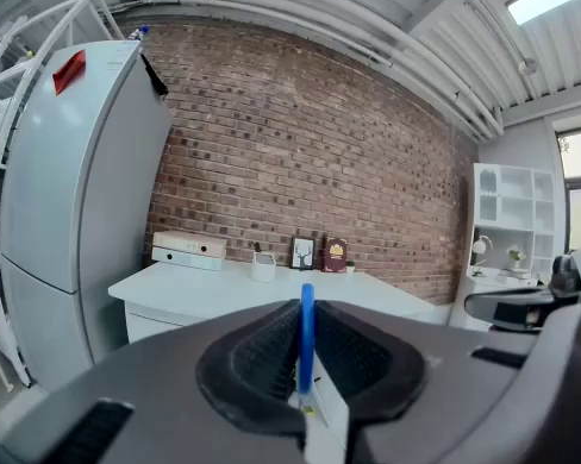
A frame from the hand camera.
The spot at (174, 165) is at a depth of 94 centimeters.
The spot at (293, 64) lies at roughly 104 centimeters from the camera.
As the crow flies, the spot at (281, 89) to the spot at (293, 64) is 29 centimeters.
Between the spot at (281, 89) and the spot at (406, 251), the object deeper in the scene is the spot at (406, 251).
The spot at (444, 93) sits 126 centimeters from the camera.
